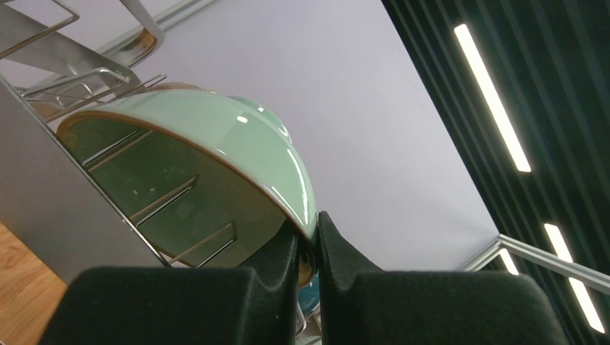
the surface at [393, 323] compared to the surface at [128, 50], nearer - the surface at [393, 323]
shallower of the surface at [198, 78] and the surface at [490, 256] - the surface at [198, 78]
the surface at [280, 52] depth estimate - 0.761m
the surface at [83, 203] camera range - 0.108m
